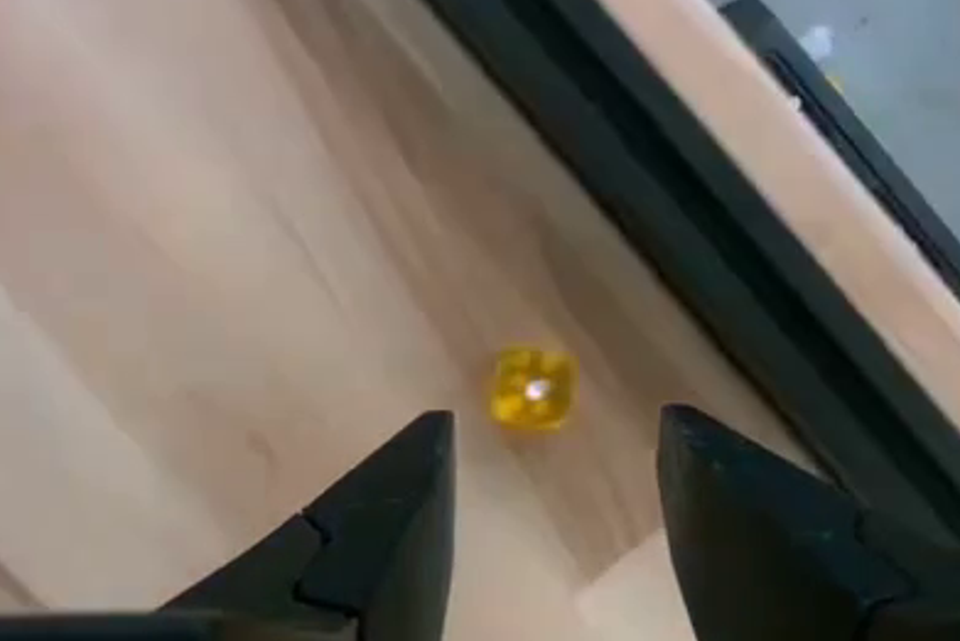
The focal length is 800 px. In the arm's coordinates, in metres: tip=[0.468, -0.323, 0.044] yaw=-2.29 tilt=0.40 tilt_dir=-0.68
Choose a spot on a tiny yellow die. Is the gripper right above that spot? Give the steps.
Tiny yellow die: pixel (534, 391)
Spot straight below the gripper: (558, 424)
Gap right in the picture ≈ -0.005 m
Gap up in the picture ≈ 0.005 m
Picture right, in the arm's axes = (cos(yaw), sin(yaw)) = (cos(-2.29), sin(-2.29)) = (-0.659, -0.752)
Picture up, in the arm's axes = (-sin(yaw), cos(yaw)) = (0.752, -0.659)
Move = gap right * picture right + gap up * picture up = -0.005 * (-0.659, -0.752) + 0.005 * (0.752, -0.659) = (0.007, 0.000) m
Goal = tip + move = (0.468, -0.323) + (0.007, 0.000) = (0.475, -0.323) m
Length of the move = sqrt(0.007^2 + 0.000^2) = 0.007 m
Lined up (within 0.02 m)? 0.007 < 0.02, so yes
